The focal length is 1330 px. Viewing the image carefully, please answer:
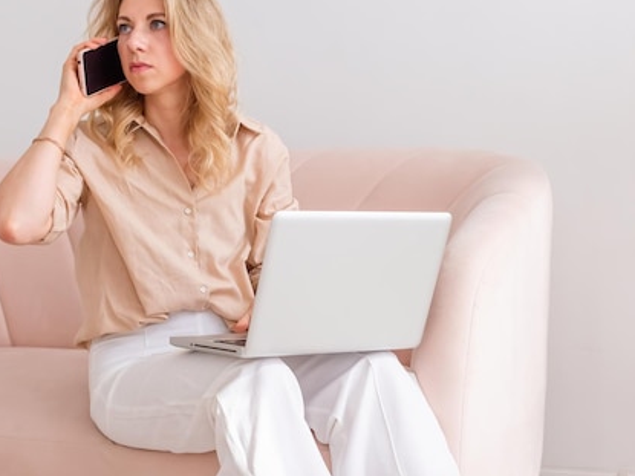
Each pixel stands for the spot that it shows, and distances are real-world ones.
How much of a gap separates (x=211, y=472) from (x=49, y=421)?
1.08ft

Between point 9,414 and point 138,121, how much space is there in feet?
1.84

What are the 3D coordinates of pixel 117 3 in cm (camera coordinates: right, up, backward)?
(-36, 42, -243)

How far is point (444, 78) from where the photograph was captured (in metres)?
3.05

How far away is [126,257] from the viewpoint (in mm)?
2334

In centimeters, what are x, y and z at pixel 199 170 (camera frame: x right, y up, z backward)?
(-21, 12, -239)

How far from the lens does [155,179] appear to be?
239 cm

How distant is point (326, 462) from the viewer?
208 centimetres

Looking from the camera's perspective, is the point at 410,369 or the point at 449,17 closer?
the point at 410,369

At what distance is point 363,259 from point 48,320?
1237mm

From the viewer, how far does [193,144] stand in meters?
2.40

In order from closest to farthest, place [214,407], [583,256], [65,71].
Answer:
[214,407]
[65,71]
[583,256]

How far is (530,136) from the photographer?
117 inches

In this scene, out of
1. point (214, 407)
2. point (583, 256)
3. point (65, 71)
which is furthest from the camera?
point (583, 256)

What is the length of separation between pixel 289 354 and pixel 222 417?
5.4 inches

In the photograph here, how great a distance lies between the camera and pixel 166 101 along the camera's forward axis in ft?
8.00

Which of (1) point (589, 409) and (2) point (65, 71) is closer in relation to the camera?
(2) point (65, 71)

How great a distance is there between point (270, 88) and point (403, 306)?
50.6 inches

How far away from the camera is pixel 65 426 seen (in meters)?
2.24

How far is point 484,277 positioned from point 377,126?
38.8 inches

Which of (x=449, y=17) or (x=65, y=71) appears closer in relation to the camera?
(x=65, y=71)

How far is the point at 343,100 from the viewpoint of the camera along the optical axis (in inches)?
124

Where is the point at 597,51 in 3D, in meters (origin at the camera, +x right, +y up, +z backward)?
(0.61, 0.41, -2.89)
